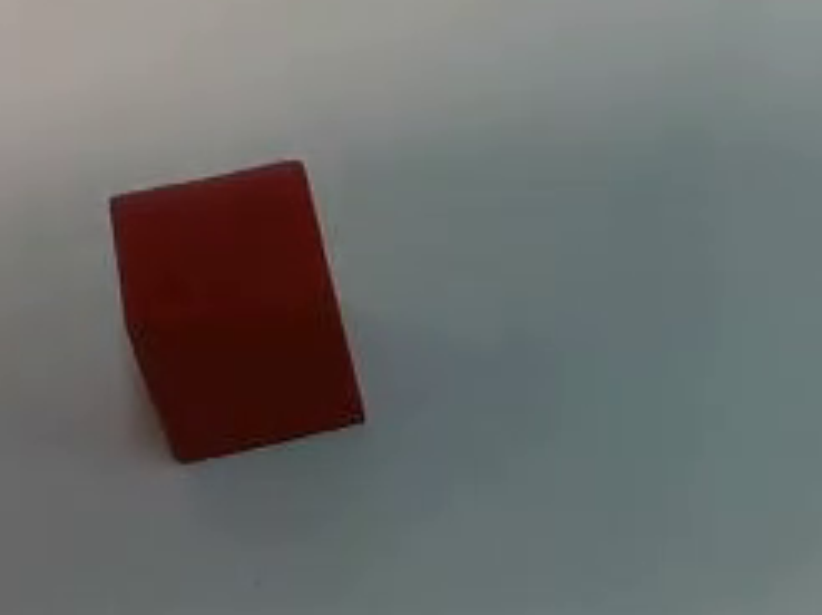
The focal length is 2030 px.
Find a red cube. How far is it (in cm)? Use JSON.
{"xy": [228, 285], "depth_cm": 48.2}
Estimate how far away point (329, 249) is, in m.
0.562
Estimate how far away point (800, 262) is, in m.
0.550
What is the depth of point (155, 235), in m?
0.495
